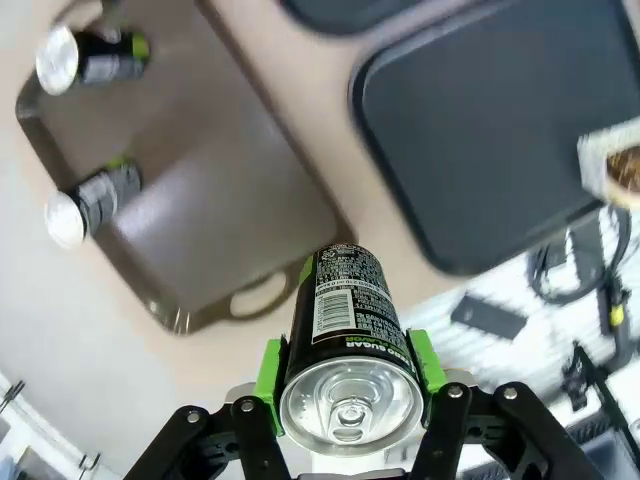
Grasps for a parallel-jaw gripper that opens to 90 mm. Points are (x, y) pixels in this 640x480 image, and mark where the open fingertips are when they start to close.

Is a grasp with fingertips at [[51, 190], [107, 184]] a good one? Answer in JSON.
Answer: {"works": true}

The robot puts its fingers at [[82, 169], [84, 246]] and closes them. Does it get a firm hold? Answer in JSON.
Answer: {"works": true}

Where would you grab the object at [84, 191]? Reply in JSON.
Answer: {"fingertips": [[63, 176], [101, 240]]}

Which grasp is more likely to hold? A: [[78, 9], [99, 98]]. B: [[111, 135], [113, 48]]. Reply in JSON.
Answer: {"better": "A", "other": "slips"}

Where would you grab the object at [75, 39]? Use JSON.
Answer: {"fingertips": [[78, 98], [81, 15]]}

